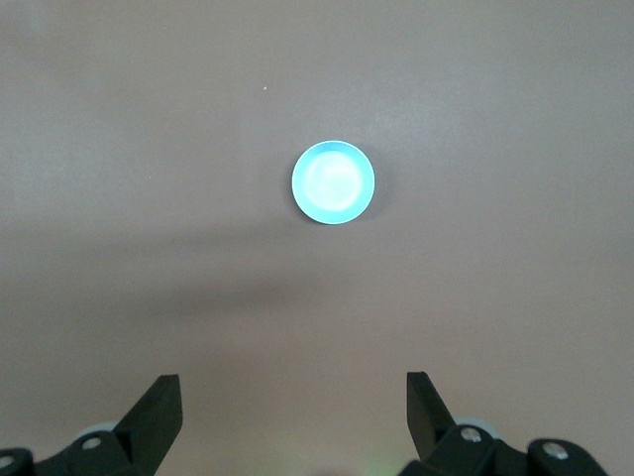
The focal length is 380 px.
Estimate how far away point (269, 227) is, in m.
0.614
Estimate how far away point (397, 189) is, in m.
0.601
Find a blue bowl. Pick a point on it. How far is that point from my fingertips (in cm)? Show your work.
Where the fingertips would meet: at (294, 379), depth ≈ 16.4 cm
Blue bowl: at (334, 182), depth ≈ 59.0 cm
Ahead = object depth − fingertip depth = 59.0 − 16.4 = 42.6 cm
Right of the fingertips ≈ 3.4 cm
Down from the fingertips ≈ -14.7 cm
Straight-line distance = √(ahead² + right² + down²) = √(42.6² + 3.4² + (-14.7)²) = 45.2 cm
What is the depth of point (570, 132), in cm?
58.1
